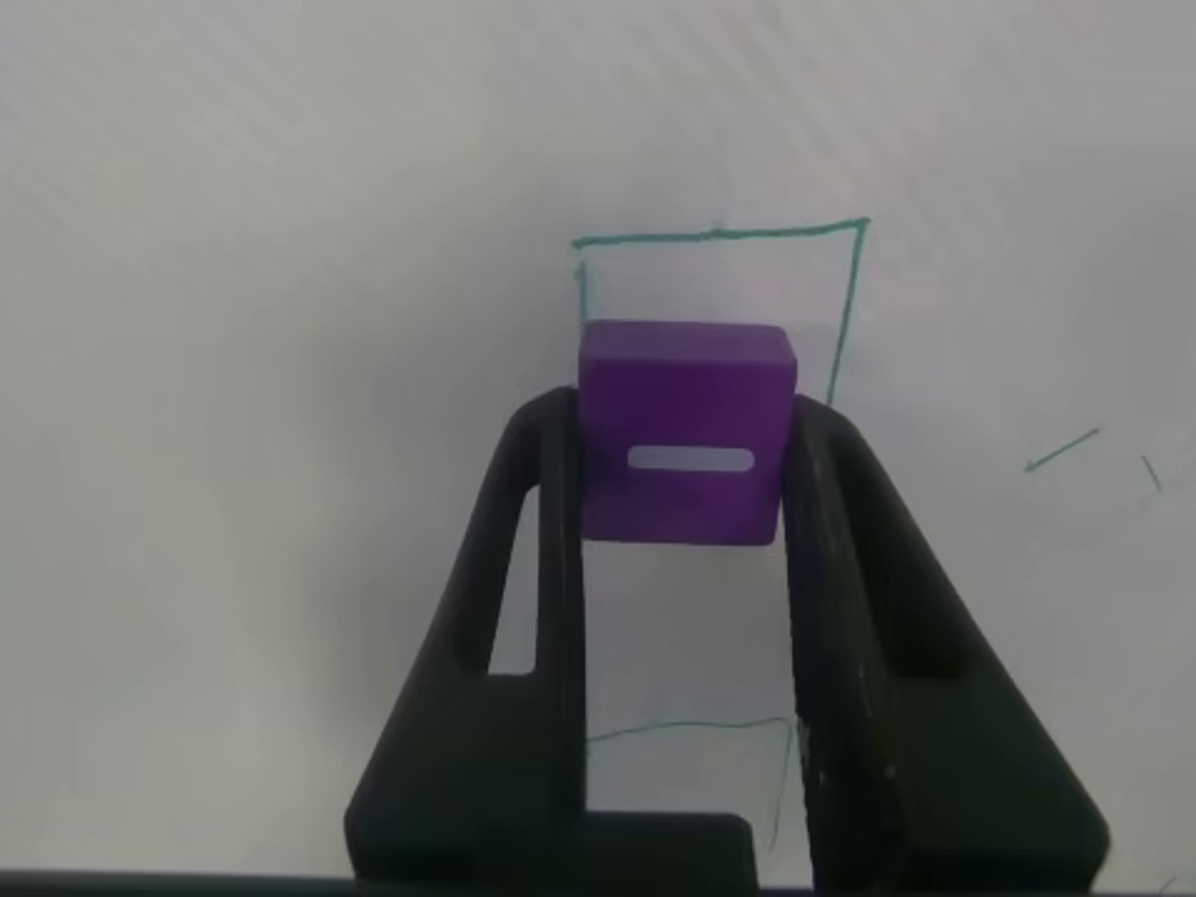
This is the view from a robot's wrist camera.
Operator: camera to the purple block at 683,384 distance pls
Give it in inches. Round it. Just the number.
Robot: 4
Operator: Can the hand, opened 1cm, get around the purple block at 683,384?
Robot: No.
